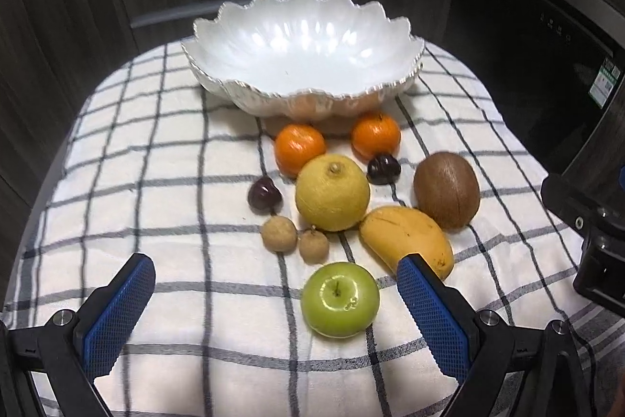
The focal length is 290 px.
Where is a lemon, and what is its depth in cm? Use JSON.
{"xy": [331, 186], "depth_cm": 18.6}
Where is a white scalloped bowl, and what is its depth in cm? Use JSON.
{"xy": [304, 57], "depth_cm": 38.9}
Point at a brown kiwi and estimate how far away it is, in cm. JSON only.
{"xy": [445, 185], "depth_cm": 19.9}
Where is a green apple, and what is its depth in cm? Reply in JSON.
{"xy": [341, 295], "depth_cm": 15.4}
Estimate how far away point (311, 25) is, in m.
0.416
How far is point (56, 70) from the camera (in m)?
0.816
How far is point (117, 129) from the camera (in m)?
0.323
